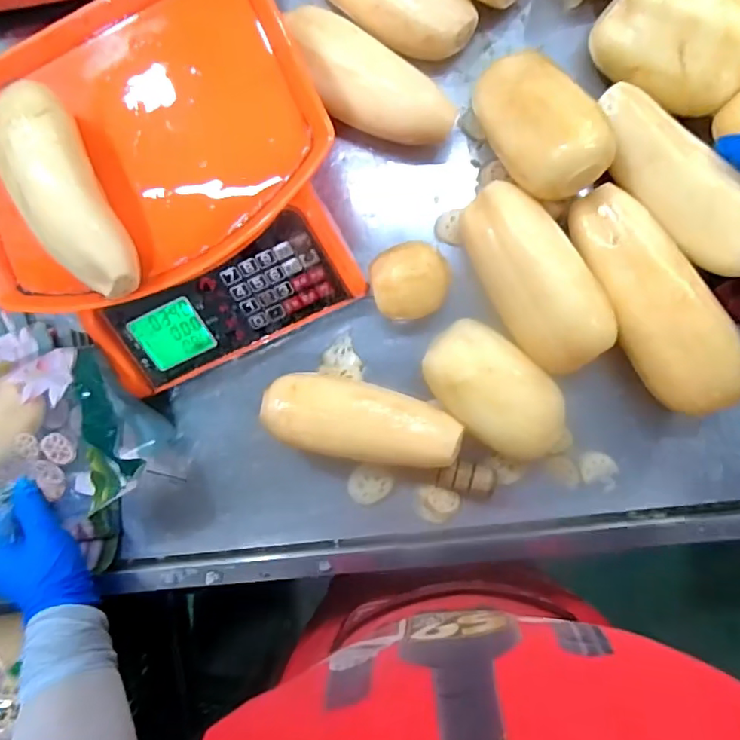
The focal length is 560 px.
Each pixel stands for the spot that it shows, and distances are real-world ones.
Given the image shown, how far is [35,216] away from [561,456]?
17.80 inches

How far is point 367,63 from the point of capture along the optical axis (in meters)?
0.462

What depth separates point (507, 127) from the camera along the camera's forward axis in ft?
1.483

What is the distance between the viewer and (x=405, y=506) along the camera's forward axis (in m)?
0.504

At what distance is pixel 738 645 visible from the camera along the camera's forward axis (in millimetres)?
1335

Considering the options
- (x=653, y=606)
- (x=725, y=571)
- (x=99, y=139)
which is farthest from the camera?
(x=725, y=571)

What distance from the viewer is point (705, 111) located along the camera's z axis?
1.489 ft

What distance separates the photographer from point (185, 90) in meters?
0.429

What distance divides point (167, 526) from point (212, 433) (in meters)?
0.098

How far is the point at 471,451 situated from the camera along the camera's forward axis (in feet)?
1.625

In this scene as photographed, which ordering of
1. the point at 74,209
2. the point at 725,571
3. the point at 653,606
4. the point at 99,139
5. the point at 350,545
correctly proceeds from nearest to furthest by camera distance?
the point at 74,209
the point at 99,139
the point at 350,545
the point at 653,606
the point at 725,571

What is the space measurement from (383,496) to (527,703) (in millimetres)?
290

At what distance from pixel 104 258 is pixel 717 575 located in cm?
151.1

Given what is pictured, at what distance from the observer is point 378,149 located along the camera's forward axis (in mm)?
514

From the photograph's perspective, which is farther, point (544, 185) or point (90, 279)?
point (544, 185)

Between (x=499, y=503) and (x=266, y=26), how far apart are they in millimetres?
430

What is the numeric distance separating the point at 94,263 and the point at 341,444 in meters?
0.230

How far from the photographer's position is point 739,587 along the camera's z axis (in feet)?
4.381

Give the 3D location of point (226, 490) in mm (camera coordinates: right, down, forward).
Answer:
(-137, 114, 524)

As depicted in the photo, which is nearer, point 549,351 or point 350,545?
point 549,351

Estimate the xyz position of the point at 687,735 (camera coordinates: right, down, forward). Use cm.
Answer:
(10.9, 12.6, 20.2)

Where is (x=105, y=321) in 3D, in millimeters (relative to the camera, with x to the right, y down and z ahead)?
(-223, -41, 456)
